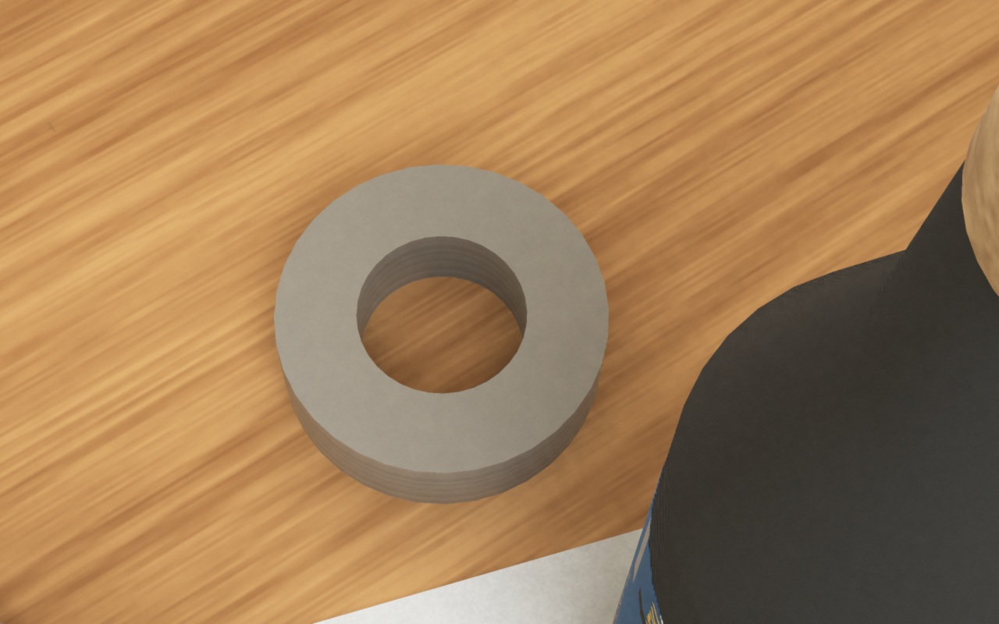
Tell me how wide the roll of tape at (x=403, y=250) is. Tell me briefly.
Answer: Roughly 6.2cm.
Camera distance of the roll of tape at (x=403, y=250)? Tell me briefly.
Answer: The roll of tape at (x=403, y=250) sits about 36.4cm away.
